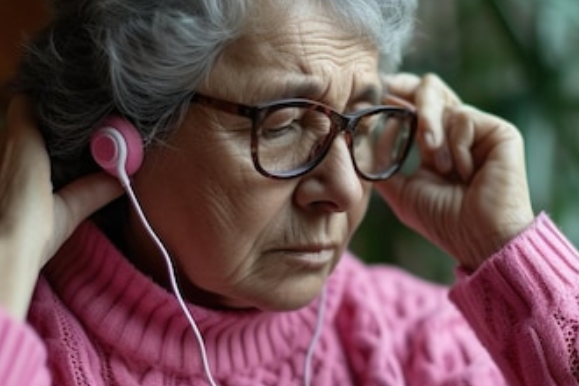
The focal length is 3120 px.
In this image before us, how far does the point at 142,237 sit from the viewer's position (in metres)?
3.15

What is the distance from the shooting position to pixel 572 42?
16.9ft

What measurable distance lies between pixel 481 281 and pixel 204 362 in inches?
11.7

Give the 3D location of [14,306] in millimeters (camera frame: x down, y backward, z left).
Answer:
(91, -2500, 220)

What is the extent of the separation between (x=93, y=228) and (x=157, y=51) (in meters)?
0.26

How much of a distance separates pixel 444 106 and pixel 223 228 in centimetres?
53

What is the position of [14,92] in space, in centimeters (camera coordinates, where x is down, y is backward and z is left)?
(-10, -321, 28)

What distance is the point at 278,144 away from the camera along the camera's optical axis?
299 centimetres

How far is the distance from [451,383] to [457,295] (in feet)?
0.69

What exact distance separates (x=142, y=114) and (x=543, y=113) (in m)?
2.18

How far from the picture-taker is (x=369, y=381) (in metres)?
3.35

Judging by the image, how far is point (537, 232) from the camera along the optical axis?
3.14 m

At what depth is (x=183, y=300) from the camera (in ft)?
10.2

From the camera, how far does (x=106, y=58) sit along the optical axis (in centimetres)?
300

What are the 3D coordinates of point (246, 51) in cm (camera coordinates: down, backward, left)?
(-13, -295, 4)

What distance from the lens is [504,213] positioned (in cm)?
321

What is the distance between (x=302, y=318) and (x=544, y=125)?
71.1 inches

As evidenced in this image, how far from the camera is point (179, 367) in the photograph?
10.2ft
